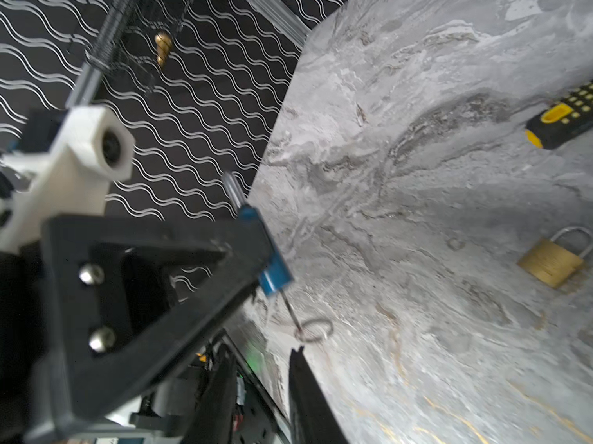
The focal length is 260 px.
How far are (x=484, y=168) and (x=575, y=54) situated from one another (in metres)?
0.10

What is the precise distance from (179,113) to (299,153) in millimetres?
307

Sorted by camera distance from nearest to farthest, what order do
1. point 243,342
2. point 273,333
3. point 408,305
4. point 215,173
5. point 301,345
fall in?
1. point 408,305
2. point 301,345
3. point 273,333
4. point 243,342
5. point 215,173

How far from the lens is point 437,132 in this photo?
0.32 meters

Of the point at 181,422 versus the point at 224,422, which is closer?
the point at 224,422

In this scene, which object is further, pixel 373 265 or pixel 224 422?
pixel 373 265

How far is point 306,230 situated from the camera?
0.43 m

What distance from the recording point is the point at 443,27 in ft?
1.18

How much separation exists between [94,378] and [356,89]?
19.01 inches

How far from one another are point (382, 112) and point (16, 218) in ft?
1.33

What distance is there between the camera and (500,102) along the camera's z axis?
27.7 centimetres

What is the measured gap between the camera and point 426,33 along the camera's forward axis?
14.81 inches

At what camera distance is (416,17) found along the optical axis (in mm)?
402

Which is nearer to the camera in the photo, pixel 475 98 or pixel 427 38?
pixel 475 98

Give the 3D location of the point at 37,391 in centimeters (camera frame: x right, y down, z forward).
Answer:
(-7.4, 4.5, 6.6)

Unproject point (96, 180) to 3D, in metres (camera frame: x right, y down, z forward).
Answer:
(-0.112, -0.022, 0.133)

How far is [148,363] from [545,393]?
0.803 feet

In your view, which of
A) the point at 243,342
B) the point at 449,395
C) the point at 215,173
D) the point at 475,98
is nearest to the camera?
the point at 449,395

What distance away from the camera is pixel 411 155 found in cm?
33.0

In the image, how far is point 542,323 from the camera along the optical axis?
0.21m

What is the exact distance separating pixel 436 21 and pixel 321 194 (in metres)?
0.26

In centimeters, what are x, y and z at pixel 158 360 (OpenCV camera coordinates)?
(-4.4, 4.1, 7.9)

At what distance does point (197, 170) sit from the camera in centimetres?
62.4
